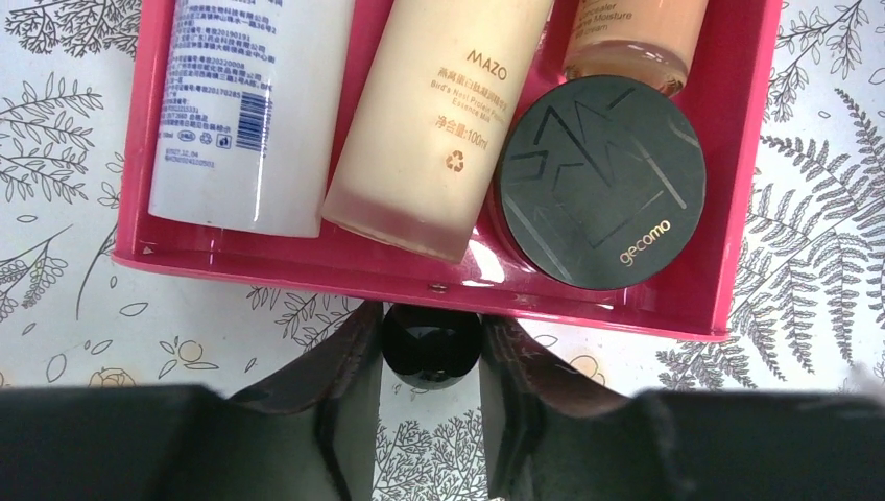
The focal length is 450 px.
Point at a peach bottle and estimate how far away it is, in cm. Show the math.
Location: (631, 36)
Opposite edges: (573, 28), (694, 49)
Size in pixels = √((694 − 573)² + (49 − 28)²) = 123 px
Actual size ≈ 3.5 cm
Depth = focal length × actual size / size in pixels = 450 × 3.5 / 123 = 12.8 cm
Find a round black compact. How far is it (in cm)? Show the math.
Location: (600, 177)
Opposite edges: (527, 257), (677, 108)
Size in pixels = √((677 − 527)² + (257 − 108)²) = 211 px
Actual size ≈ 6.2 cm
Depth = focal length × actual size / size in pixels = 450 × 6.2 / 211 = 13.2 cm
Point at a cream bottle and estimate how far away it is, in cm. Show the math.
Location: (434, 125)
Opposite edges: (365, 85), (504, 134)
Size in pixels = √((504 − 365)² + (134 − 85)²) = 147 px
Actual size ≈ 3.9 cm
Depth = focal length × actual size / size in pixels = 450 × 3.9 / 147 = 11.9 cm
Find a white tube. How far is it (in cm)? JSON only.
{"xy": [250, 104], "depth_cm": 10.5}
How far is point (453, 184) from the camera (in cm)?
11.3
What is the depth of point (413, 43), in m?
0.11
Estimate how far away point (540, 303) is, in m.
0.14
